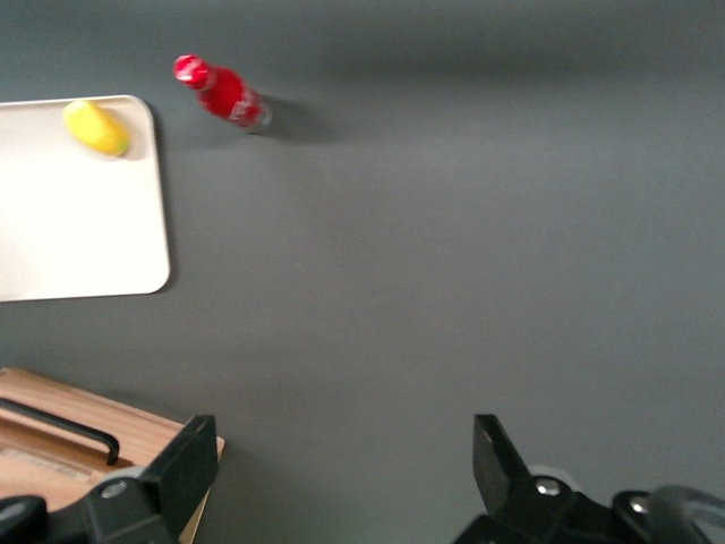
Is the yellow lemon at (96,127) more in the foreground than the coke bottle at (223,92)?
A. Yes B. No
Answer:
B
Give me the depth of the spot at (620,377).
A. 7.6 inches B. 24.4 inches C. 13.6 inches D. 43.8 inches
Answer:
B
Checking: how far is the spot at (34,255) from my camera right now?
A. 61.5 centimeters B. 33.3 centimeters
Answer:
A
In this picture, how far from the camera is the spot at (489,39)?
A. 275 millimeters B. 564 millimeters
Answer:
B
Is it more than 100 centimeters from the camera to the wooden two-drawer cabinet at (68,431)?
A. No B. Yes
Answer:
A
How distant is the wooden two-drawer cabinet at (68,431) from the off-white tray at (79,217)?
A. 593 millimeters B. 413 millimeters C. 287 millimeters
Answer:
C
